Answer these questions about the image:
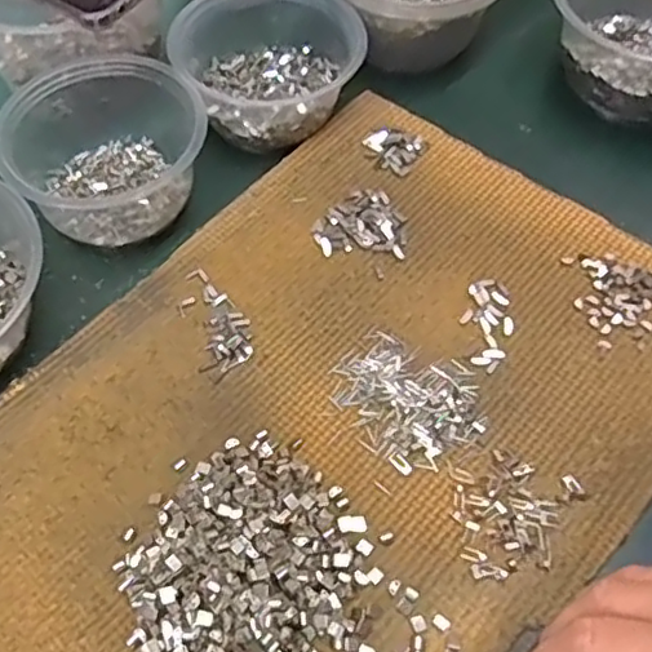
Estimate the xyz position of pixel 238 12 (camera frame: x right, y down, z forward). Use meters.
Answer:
(-0.056, -0.196, 0.478)

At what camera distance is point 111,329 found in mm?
395

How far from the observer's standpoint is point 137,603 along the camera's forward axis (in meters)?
0.307

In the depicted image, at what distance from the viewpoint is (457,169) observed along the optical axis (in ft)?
1.510

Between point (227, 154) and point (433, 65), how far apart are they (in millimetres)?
153

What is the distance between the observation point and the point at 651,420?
0.372 m

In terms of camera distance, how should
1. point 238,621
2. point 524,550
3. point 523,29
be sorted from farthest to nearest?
point 523,29 > point 524,550 > point 238,621

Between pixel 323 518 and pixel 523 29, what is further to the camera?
pixel 523 29

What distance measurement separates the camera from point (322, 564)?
1.062ft

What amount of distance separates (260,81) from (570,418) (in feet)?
0.939

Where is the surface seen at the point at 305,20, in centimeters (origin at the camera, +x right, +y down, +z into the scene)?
(-1.4, -19.0, 47.8)

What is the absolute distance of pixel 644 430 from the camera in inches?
14.56

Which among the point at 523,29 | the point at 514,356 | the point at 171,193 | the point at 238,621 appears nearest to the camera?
the point at 238,621

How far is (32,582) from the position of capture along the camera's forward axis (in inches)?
12.56

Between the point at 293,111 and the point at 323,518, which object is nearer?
the point at 323,518

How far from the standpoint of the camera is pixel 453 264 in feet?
1.387

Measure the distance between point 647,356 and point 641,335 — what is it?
0.012 m

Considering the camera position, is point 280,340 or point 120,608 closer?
point 120,608

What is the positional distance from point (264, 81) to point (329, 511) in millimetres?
288

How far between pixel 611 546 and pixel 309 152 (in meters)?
0.275

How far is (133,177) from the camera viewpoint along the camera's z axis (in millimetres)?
442

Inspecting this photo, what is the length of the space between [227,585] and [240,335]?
0.132 metres

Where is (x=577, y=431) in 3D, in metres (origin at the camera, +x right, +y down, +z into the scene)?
(0.118, 0.050, 0.369)
